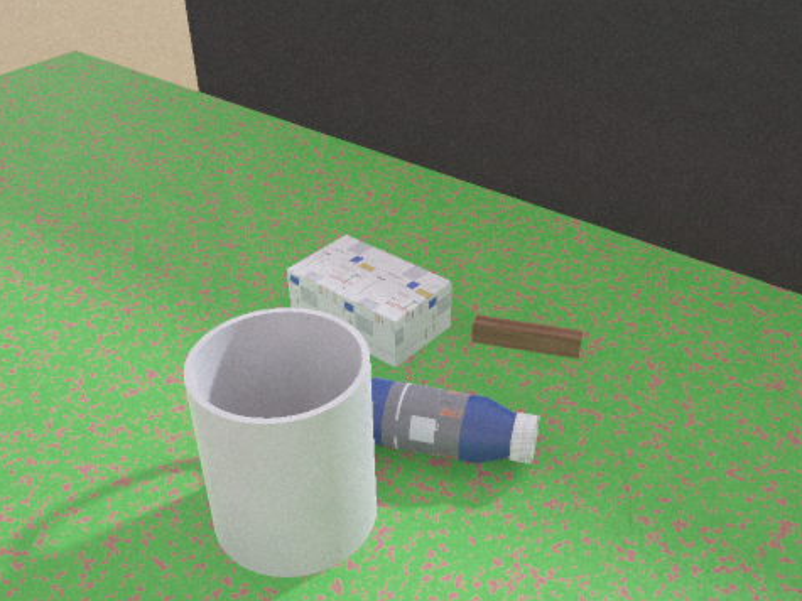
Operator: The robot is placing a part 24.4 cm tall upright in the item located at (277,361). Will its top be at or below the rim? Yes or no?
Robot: No
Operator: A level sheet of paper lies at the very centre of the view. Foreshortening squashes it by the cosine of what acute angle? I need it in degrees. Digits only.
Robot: 55
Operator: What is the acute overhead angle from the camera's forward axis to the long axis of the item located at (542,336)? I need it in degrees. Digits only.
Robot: 74
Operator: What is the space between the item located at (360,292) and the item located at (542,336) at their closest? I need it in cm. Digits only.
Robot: 2.0
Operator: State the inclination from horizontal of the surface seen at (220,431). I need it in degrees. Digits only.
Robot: 90
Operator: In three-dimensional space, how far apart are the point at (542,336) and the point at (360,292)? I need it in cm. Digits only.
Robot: 13.6
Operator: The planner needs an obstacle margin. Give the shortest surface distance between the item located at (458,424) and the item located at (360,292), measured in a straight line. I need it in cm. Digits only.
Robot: 4.8
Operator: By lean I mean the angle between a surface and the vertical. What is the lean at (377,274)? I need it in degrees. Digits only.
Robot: 90
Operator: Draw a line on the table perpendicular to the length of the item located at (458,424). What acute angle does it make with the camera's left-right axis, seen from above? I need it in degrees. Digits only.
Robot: 73
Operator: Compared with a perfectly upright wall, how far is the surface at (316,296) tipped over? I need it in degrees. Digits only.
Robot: 0
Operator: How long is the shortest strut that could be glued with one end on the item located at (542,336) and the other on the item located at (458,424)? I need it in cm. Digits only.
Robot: 9.3
